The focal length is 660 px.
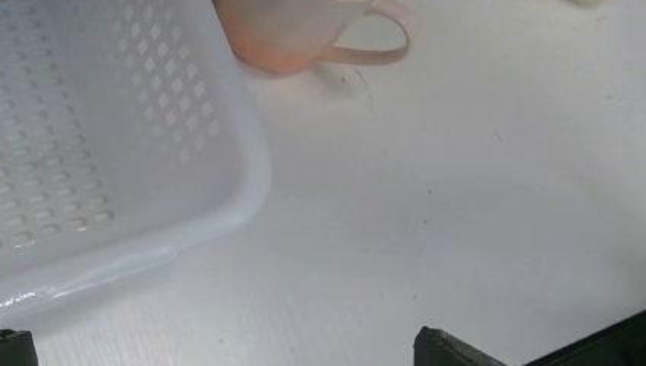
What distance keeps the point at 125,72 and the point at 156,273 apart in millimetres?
114

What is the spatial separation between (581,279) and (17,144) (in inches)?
17.01

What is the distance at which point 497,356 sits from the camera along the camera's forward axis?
0.474m

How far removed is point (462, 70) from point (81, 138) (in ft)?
1.051

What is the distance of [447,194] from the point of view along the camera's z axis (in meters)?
0.506

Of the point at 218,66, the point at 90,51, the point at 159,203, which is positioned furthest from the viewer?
the point at 90,51

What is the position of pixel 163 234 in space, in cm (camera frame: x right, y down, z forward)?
(-6.9, 2.1, 26.8)

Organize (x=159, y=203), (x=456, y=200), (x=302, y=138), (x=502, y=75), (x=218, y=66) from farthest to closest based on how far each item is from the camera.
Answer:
(x=502, y=75)
(x=456, y=200)
(x=302, y=138)
(x=159, y=203)
(x=218, y=66)

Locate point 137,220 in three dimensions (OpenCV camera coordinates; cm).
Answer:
(-11.0, 2.1, 36.8)

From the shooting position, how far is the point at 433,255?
1.568 ft

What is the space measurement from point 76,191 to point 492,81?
36.2cm

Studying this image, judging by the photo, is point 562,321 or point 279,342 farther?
point 562,321

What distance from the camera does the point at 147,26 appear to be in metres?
0.332

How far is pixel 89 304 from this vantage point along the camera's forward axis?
13.48 inches

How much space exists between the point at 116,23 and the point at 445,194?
0.883 feet

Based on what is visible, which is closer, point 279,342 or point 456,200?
point 279,342

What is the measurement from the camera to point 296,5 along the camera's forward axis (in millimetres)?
399

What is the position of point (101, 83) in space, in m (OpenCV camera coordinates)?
(-0.131, -0.058, 0.375)

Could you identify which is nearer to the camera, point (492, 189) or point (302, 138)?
point (302, 138)

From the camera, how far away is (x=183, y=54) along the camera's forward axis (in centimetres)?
31.6

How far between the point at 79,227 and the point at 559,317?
36.3 centimetres

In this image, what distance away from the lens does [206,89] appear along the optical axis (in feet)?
1.019

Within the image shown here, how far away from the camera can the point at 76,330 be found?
1.095 ft
